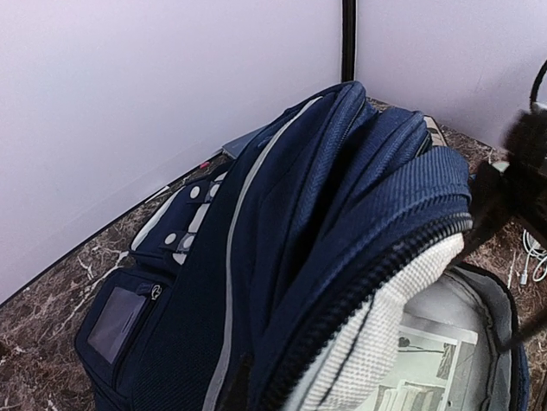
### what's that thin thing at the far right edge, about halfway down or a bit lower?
It's a white cable, loosely coiled on the surface.

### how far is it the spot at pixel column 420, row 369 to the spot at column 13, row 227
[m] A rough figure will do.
0.60

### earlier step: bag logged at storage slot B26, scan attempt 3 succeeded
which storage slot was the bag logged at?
The bag was logged at storage slot B26.

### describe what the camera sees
A navy backpack with an open zipped compartment sits on a brown marbled surface in front of pale panels.

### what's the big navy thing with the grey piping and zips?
a backpack

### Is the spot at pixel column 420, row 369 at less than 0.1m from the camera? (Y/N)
N

